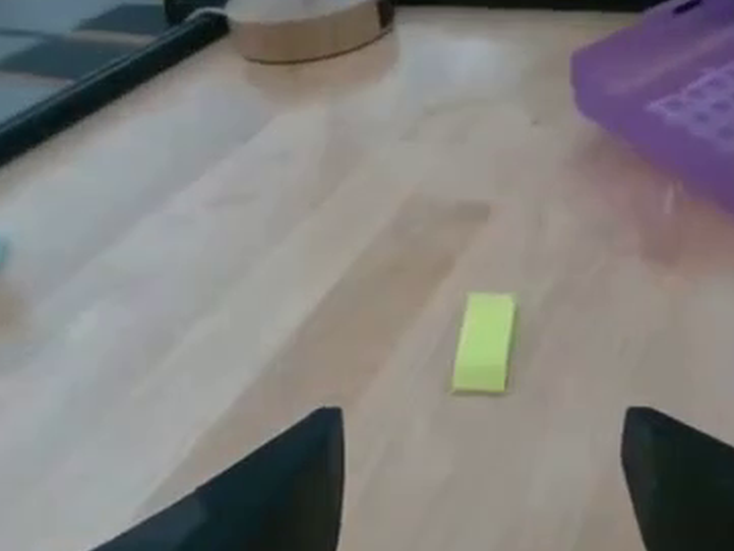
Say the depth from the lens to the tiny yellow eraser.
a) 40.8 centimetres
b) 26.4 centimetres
b) 26.4 centimetres
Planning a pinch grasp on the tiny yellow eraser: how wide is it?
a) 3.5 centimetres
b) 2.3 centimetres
b) 2.3 centimetres
